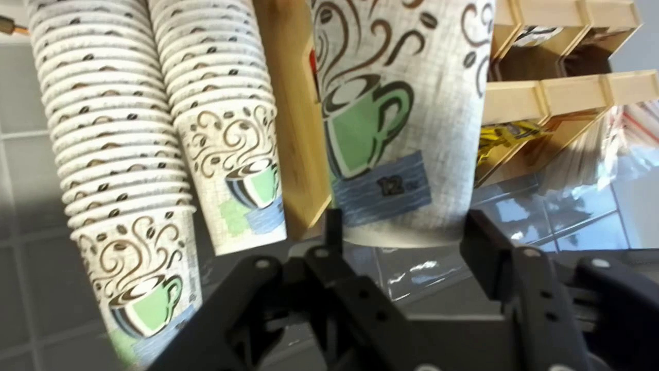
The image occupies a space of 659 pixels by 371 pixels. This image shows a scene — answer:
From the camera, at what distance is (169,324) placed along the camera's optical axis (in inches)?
10.57

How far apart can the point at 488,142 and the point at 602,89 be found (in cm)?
24.2

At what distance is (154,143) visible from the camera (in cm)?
29.1

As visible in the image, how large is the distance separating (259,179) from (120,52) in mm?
148

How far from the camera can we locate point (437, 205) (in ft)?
0.492

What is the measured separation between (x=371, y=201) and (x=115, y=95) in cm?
23.9

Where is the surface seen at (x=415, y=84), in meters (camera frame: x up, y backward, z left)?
(0.037, -0.137, -0.030)

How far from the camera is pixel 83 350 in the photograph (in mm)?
380

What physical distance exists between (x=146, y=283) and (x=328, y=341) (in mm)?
206

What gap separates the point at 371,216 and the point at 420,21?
0.075 metres

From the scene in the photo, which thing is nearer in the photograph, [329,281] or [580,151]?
[329,281]

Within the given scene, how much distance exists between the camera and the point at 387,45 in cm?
13.5

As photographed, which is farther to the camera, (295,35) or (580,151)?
(580,151)

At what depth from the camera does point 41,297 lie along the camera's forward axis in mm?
372

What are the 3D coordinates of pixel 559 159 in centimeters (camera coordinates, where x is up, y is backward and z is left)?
(5.1, -71.2, -42.9)

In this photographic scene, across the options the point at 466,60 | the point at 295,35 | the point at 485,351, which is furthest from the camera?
the point at 295,35

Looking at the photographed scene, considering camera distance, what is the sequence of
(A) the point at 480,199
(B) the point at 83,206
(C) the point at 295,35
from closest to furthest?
(B) the point at 83,206 < (C) the point at 295,35 < (A) the point at 480,199

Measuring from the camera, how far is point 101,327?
0.390 meters

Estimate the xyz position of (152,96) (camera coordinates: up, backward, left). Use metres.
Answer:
(0.071, -0.298, 0.141)

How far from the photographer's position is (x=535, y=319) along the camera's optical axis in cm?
8.6

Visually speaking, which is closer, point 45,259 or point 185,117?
point 185,117

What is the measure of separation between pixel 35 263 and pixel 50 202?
0.062 meters

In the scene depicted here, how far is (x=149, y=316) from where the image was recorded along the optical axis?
0.867 ft
